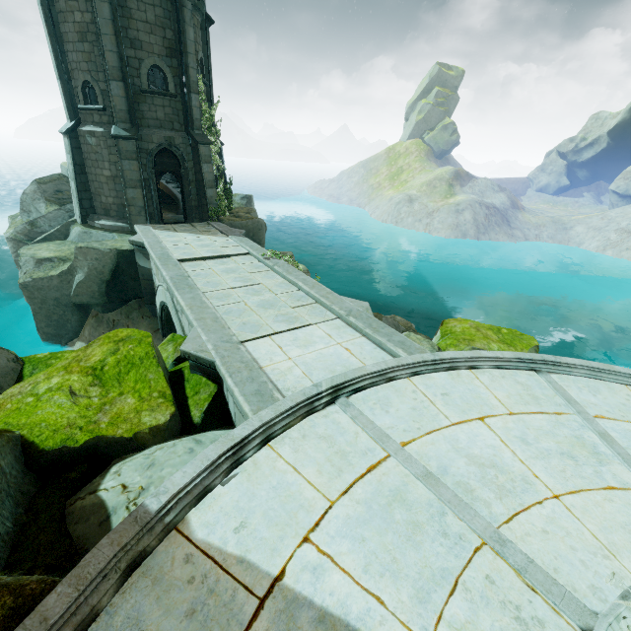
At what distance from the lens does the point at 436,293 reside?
1417 inches

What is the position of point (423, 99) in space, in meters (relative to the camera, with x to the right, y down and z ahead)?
(21.81, -43.73, 63.75)

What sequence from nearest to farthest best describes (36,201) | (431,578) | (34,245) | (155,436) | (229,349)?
(431,578) < (155,436) < (229,349) < (34,245) < (36,201)

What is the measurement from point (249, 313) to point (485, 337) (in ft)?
29.4

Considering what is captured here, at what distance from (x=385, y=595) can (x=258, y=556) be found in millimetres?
1335

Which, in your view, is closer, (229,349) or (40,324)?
(229,349)

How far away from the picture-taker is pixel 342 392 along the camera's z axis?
565cm

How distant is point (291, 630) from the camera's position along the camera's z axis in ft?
9.41

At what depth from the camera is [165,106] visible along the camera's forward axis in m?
14.6

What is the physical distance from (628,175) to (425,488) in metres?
68.6

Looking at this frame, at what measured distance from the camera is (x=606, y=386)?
6.47 metres

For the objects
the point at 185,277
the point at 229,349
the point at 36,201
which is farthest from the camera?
the point at 36,201

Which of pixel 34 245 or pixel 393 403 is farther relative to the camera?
pixel 34 245

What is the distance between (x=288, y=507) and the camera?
3855 millimetres

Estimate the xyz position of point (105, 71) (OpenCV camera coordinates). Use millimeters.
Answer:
(-8788, -10188, 13172)

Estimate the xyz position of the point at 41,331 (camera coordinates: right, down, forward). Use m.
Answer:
(-12.73, 0.76, 14.68)

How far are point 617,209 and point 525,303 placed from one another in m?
24.0

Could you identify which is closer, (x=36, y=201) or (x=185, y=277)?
(x=185, y=277)

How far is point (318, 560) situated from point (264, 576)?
58 cm

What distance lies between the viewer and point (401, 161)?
61500 millimetres

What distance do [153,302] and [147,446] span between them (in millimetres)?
10757

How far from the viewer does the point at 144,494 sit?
4336 millimetres

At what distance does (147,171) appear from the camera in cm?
1506
